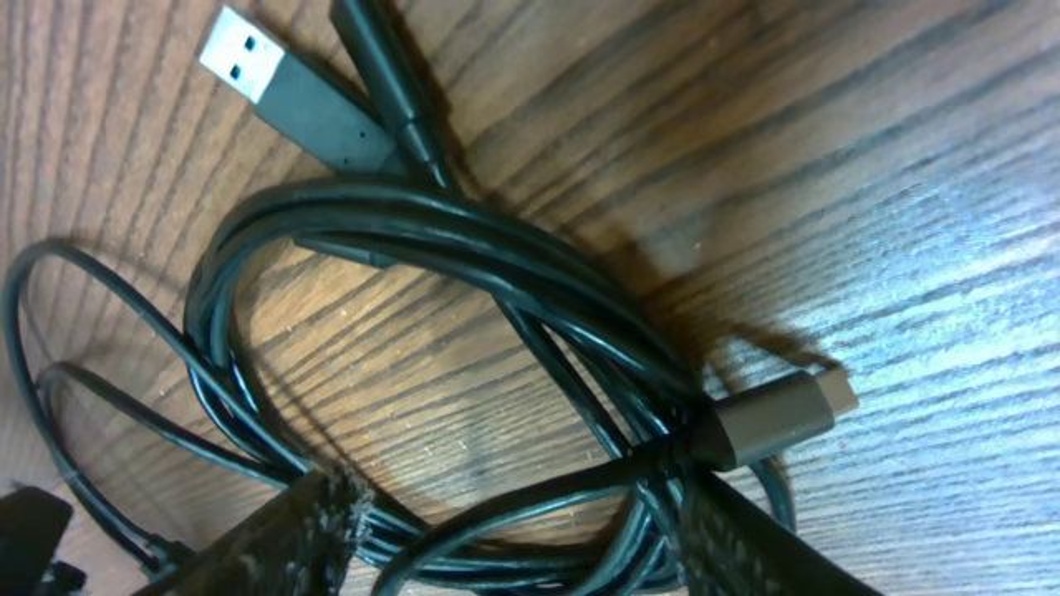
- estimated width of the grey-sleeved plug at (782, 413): 1.1 centimeters
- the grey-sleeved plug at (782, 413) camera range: 9.4 centimeters
